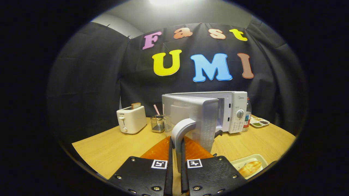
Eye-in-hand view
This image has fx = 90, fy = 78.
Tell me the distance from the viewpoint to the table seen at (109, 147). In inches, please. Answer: 10.4
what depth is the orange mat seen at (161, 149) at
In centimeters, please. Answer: 9.9
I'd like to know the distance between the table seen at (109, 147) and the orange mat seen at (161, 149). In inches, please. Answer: 14.7
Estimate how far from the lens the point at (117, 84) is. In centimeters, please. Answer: 86.1
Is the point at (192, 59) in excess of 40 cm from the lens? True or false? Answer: True.
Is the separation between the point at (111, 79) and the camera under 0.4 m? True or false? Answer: False.
